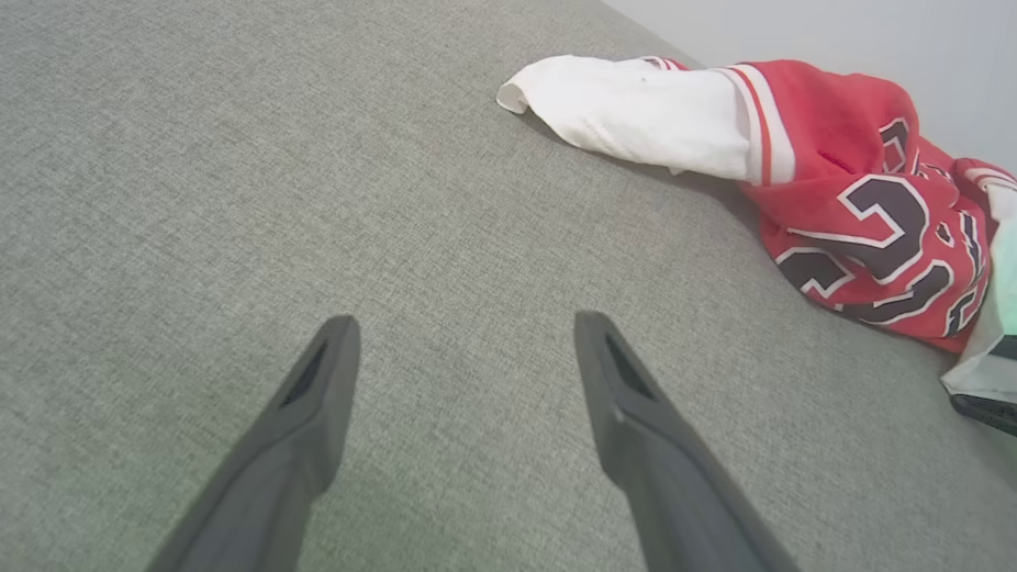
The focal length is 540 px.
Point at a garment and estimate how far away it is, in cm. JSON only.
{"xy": [884, 228], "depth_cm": 22.1}
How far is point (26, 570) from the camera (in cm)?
13.2
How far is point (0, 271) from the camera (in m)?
0.16
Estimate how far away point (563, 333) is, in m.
0.20
